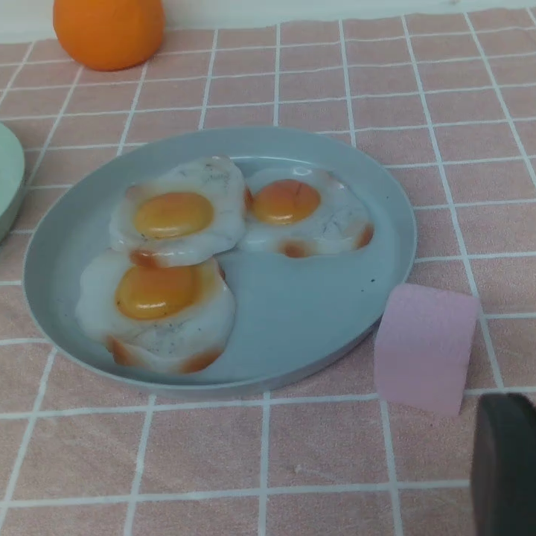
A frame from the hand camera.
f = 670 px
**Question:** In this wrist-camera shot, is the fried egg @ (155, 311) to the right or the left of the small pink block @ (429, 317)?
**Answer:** Left.

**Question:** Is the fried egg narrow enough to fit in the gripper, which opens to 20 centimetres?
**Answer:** Yes.

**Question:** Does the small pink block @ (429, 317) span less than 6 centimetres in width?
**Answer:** Yes.

